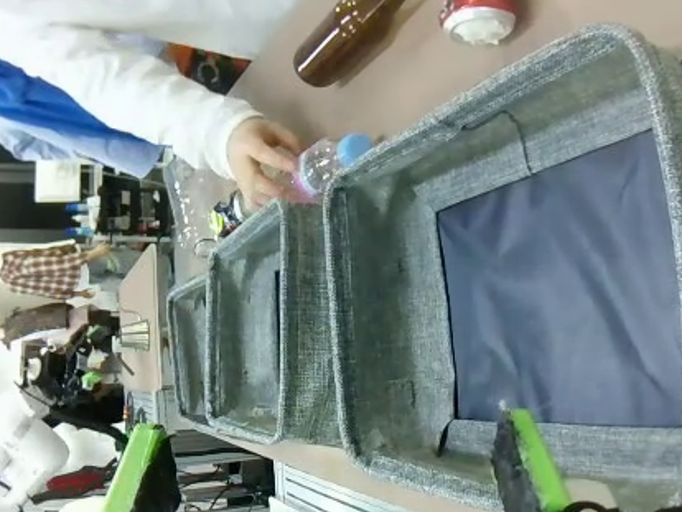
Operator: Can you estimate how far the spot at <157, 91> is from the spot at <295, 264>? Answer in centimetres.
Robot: ~35.4 centimetres
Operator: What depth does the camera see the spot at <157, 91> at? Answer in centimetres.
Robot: ~70.5 centimetres
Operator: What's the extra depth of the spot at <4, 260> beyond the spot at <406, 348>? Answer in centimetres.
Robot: ~426.1 centimetres
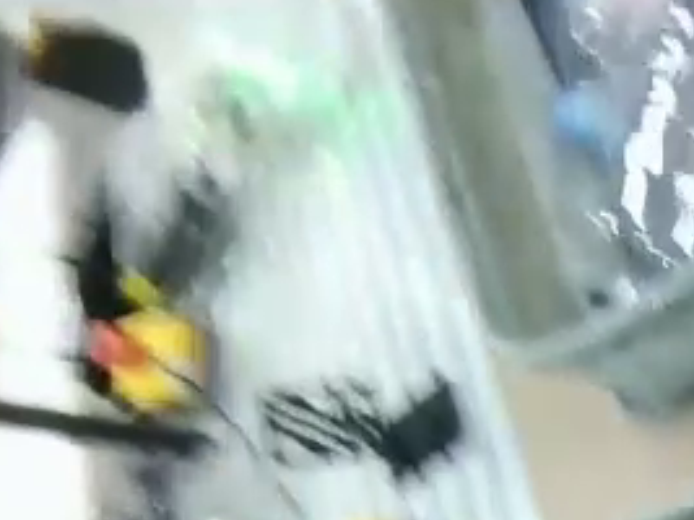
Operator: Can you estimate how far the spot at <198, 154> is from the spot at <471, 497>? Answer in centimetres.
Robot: ~45.6 centimetres
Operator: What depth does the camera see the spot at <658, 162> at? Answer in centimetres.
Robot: ~40.9 centimetres
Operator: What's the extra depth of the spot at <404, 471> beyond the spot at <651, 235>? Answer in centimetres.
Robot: ~28.8 centimetres
